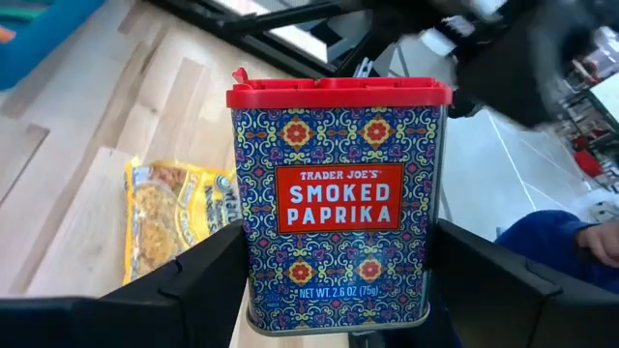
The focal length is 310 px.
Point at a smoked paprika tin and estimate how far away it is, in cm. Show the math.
Location: (338, 143)
Edges: (242, 201), (437, 210)
Span in pixels = √((437 - 242)² + (210 - 201)²) = 195 px
Real span ≈ 5.7 cm
Distance from the camera = focal length × real span / span in pixels = 310 × 5.7 / 195 = 9.1 cm
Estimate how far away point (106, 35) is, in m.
0.410
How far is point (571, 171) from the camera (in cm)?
517.8
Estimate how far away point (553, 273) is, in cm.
6.8
